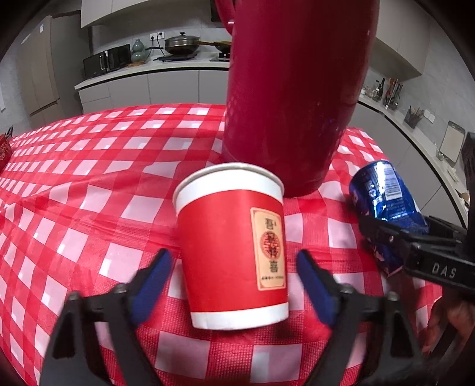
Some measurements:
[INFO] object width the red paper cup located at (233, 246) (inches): 2.2
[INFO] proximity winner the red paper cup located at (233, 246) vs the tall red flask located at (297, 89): red paper cup
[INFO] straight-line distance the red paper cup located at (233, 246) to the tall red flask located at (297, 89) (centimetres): 11.4
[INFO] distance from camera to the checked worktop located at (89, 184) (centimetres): 16.4
